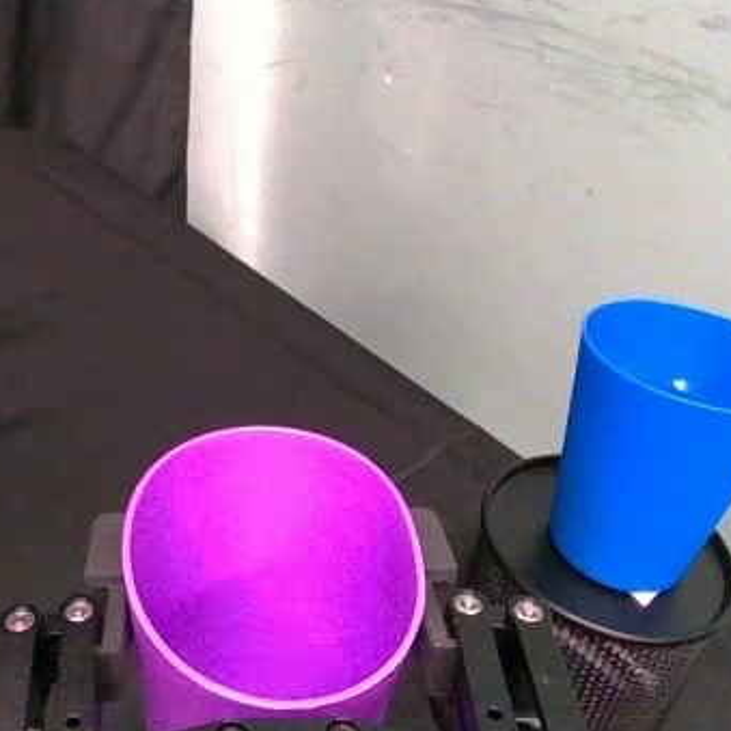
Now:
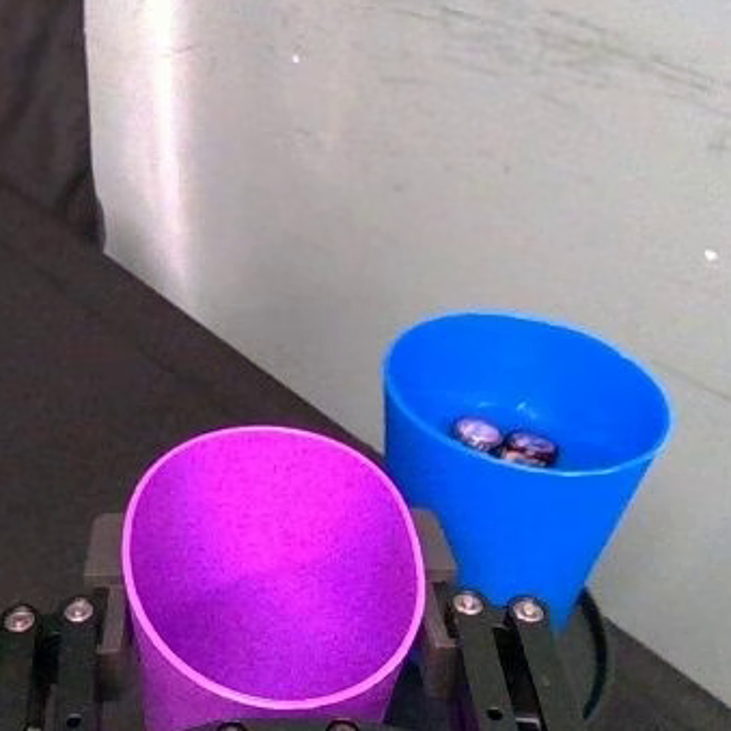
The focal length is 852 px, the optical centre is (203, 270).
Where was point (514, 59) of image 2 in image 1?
[604, 91]
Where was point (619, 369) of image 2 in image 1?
out of view
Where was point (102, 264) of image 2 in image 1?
[222, 256]
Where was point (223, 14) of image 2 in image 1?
[317, 33]
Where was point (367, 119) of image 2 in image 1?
[455, 139]
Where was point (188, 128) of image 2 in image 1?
[272, 137]
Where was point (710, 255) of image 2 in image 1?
out of view
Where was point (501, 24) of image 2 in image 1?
[594, 60]
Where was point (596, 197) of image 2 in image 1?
[674, 221]
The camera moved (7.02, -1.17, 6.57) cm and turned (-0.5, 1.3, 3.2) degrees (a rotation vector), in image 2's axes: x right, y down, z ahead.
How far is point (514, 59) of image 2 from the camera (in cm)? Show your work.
Same point in image 1: (604, 91)
Lens distortion: small
Corrected for the turn = (604, 91) rotated by (0.5, -1.3, -3.2) degrees = (571, 64)
Parallax in x = 571 - 514 = 57 px
Pixels from centre = 571 - 203 = 368 px
Depth = (focal length * move right - pixels from centre * move ahead) / parallax = (852 * 7.02 - 368 * 6.57) / 57 = (5981.04 - 2417.76) / 57 = 3563.28 / 57 = 62.5 cm
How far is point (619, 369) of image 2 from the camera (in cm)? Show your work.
Same point in image 1: out of view, so can't triangulate
Depth by eye ≈ 20.5 cm
